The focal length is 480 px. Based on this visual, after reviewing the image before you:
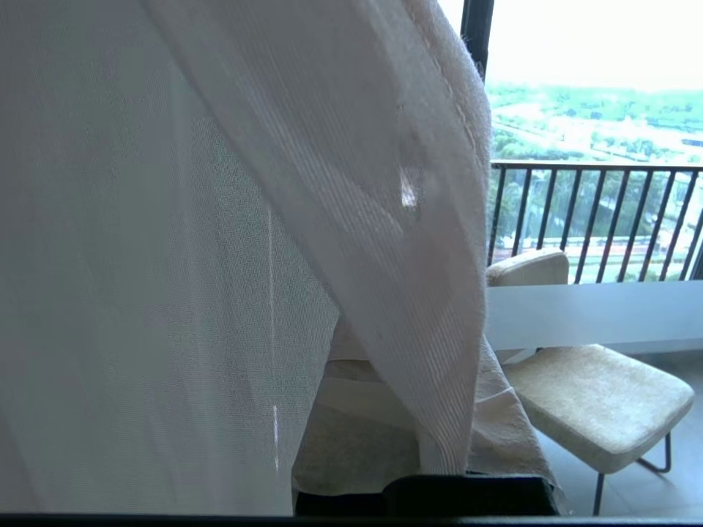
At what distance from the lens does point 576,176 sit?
202.7 cm

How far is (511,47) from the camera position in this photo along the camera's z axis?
73.41 inches

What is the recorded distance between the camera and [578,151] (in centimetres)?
203.3

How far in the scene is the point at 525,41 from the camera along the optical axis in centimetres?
186.2

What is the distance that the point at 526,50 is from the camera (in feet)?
6.15

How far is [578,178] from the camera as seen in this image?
2.03 metres

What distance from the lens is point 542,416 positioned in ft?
5.09

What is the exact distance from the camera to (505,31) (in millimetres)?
1837
